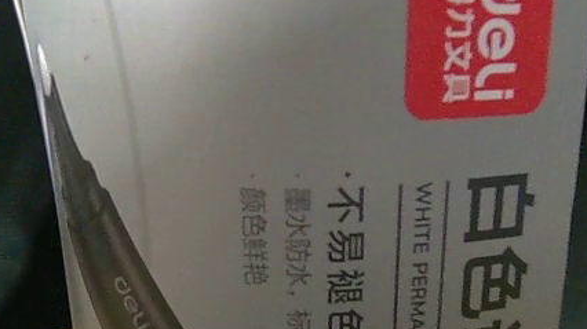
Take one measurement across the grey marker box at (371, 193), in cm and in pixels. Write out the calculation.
Physical span ≈ 6.1 cm
Edge pixels: (59, 212), (574, 182)
Span in pixels = √((574 - 59)² + (212 - 182)²) = 516 px
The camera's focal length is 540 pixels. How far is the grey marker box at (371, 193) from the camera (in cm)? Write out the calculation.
Distance = focal length × physical span / span in pixels = 540 × 6.1 / 516 = 6.4 cm
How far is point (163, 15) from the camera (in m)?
0.057
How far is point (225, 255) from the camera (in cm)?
6.1
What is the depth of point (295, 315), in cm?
6.2
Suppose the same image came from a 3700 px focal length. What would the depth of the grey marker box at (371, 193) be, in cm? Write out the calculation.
Distance = focal length × physical span / span in pixels = 3700 × 6.1 / 516 = 43.7 cm
